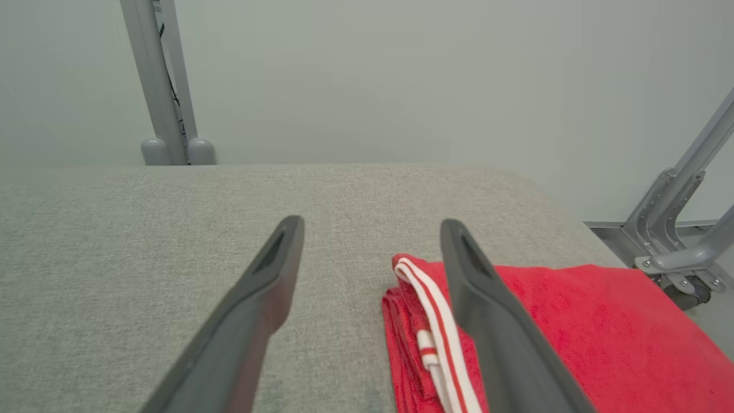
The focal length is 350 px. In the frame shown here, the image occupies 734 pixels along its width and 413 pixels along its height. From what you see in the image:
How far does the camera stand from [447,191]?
0.344 metres

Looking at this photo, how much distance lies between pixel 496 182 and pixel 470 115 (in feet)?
0.874

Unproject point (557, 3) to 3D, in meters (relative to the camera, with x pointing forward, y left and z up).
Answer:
(0.499, -0.281, 0.299)

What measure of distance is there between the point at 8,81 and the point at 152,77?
202 millimetres

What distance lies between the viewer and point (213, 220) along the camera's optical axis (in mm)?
268

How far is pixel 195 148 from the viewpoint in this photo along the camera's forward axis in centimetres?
57.7

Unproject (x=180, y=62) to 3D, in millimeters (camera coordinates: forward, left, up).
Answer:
(491, 262, 203)

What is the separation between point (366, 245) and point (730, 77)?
0.800 meters

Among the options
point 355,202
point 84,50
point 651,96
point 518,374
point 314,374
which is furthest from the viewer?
point 651,96

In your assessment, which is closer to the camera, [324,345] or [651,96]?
[324,345]

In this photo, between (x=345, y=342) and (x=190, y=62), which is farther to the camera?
(x=190, y=62)

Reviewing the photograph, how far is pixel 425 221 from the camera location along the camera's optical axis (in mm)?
296

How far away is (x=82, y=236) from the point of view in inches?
9.44

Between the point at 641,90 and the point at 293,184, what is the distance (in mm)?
653

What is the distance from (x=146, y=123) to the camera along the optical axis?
539 mm

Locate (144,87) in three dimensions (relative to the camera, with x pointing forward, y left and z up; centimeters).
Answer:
(50.5, 32.2, 17.2)

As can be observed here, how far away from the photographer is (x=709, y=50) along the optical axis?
22.11 inches

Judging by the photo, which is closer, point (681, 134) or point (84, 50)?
point (84, 50)

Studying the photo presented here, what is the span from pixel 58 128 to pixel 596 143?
3.048 ft

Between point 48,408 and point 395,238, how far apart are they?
216 mm

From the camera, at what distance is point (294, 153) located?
0.613 m

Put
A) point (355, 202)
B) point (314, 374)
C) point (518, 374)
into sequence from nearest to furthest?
point (518, 374)
point (314, 374)
point (355, 202)

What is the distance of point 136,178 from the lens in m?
0.301
